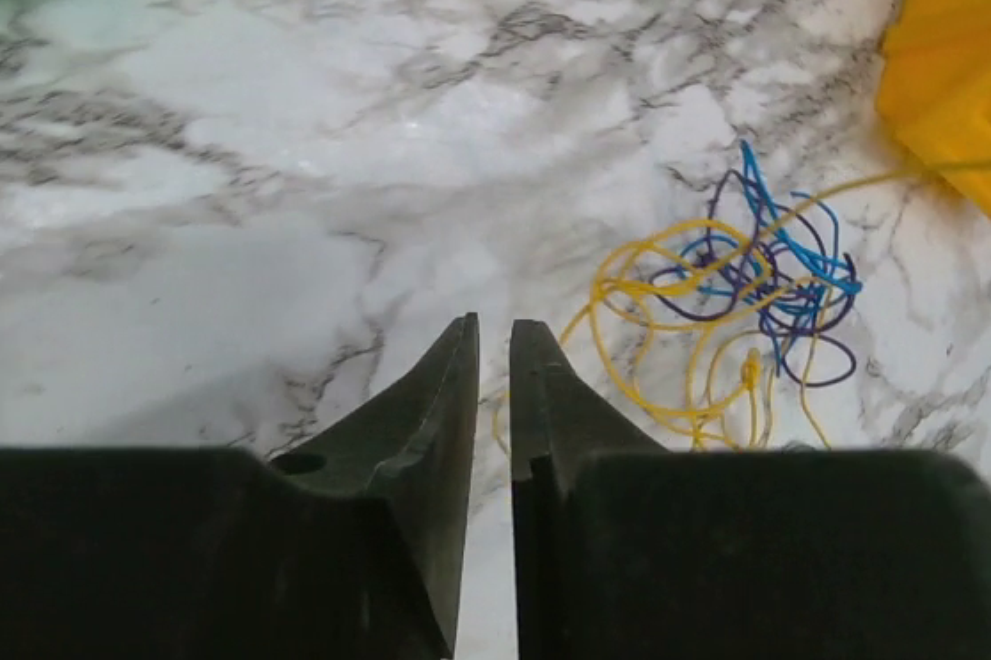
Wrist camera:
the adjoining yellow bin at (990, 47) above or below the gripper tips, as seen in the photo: Above
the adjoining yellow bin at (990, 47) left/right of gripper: Right
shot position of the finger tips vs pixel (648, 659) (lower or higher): Higher
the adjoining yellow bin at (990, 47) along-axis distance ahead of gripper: 17.0 cm
